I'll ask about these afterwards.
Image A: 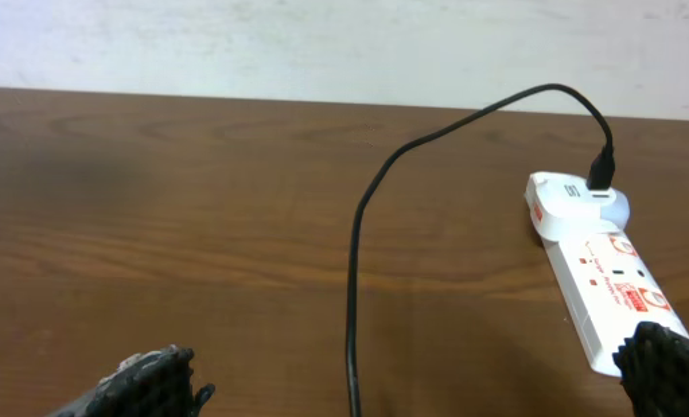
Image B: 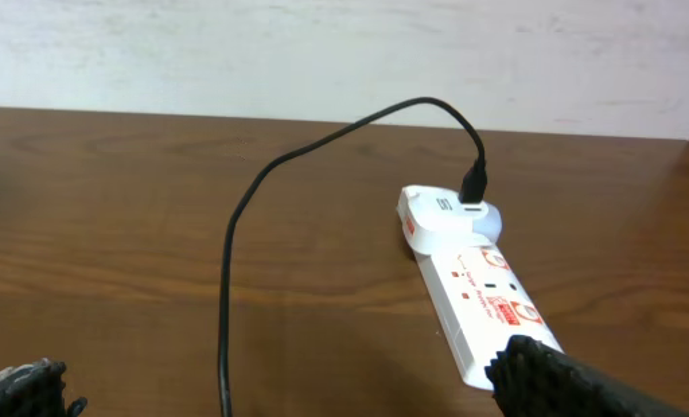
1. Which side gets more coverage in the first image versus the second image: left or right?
Left.
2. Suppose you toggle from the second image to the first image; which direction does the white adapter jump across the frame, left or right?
Right.
